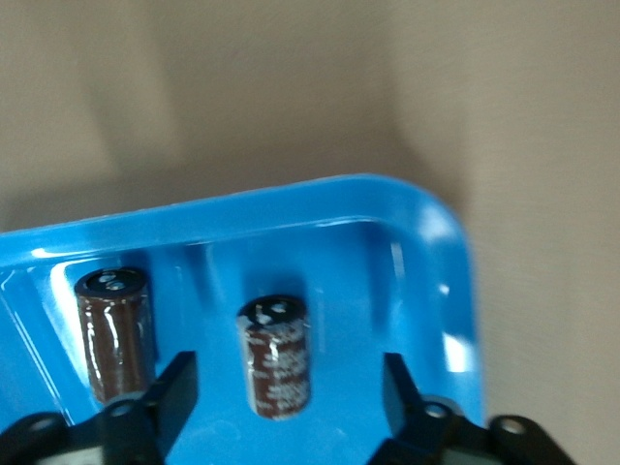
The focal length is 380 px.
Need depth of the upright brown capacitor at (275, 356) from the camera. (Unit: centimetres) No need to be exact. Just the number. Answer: 16
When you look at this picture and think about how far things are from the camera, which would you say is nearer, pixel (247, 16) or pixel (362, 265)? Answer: pixel (247, 16)
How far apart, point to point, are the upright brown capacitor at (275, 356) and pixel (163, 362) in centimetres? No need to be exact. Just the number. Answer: 8
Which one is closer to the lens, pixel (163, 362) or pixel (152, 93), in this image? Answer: pixel (152, 93)
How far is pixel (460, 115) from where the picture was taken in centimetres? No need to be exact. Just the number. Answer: 13
